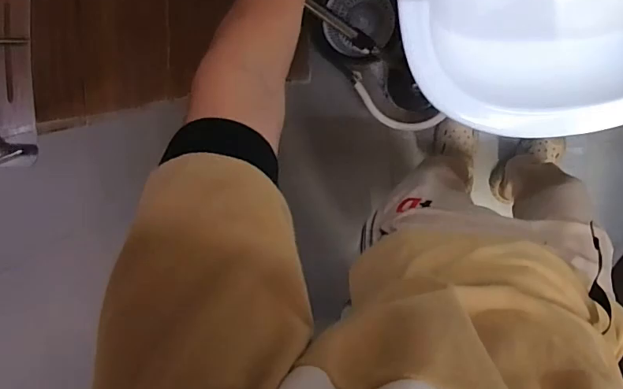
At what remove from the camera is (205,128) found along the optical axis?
300mm

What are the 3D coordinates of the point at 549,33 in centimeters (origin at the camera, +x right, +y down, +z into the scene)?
(36.7, -25.1, 66.2)

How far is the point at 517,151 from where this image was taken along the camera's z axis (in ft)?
4.44

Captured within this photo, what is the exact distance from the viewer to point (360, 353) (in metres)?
0.27

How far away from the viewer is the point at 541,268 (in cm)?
49.2

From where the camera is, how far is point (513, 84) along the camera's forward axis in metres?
0.62

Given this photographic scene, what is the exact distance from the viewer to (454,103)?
0.62 meters

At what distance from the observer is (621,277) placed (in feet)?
4.02

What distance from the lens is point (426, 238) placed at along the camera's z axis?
0.56 m

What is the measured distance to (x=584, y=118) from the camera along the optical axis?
0.59 m
